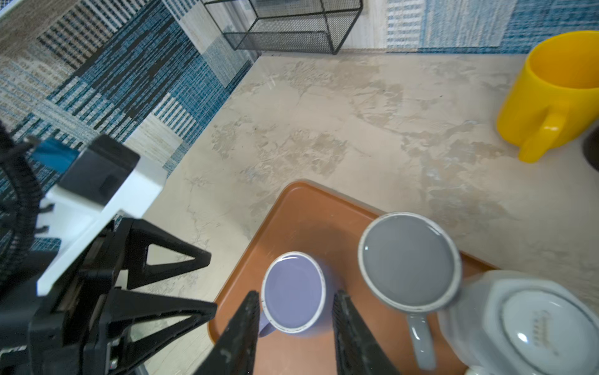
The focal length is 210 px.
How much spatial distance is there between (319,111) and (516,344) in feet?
1.370

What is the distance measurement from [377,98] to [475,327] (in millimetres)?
368

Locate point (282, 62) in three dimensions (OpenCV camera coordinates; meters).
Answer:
(-0.039, -0.330, 0.608)

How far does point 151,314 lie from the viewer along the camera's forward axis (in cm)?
14.4

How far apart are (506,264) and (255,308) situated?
0.297 m

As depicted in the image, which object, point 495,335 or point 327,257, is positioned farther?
point 327,257

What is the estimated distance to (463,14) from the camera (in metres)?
0.369

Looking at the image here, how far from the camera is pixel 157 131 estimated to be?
582mm

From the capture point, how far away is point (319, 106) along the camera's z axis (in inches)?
18.32

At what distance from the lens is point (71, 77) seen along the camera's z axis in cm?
43.3

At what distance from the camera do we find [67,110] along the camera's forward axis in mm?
442

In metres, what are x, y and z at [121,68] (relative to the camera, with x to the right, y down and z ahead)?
(-0.403, -0.252, 0.487)

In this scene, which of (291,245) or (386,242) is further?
(291,245)

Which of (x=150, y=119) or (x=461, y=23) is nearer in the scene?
(x=461, y=23)

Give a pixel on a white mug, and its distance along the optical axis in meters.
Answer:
[525,324], 0.134 meters

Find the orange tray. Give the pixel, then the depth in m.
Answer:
(301, 211), 0.360 m

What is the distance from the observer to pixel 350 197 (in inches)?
13.49

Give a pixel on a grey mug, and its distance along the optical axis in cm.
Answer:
(408, 259), 17.4 cm

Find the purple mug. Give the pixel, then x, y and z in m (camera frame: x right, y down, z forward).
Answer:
(293, 292), at (-0.003, 0.107, 0.223)

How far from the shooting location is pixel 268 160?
0.450 meters

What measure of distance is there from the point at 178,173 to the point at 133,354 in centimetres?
46.7
